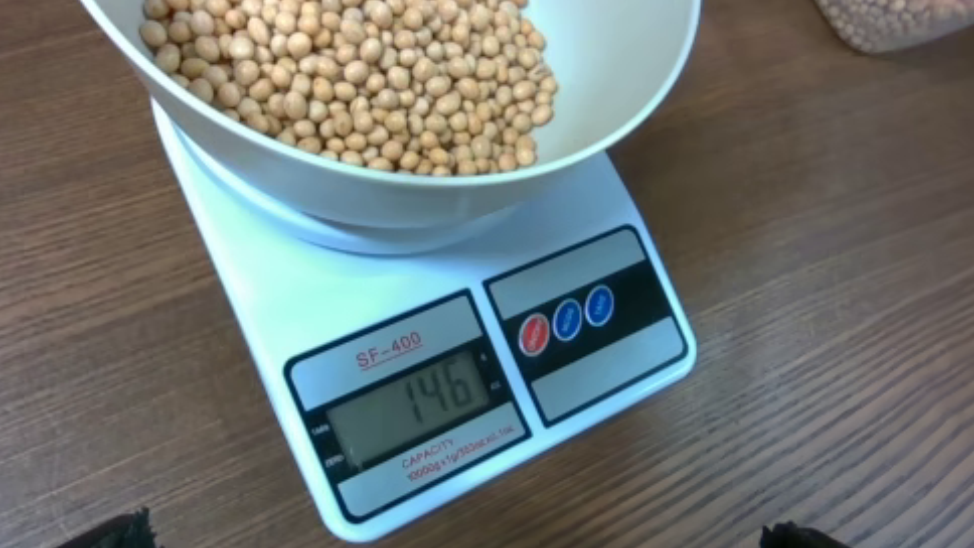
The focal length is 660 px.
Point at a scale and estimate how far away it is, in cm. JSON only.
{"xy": [455, 343], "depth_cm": 22.3}
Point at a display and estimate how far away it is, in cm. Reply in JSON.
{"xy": [437, 393], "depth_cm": 21.9}
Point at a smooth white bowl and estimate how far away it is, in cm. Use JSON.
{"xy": [610, 11], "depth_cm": 21.3}
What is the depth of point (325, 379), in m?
0.21
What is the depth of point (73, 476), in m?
0.20
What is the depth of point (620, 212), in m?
0.25
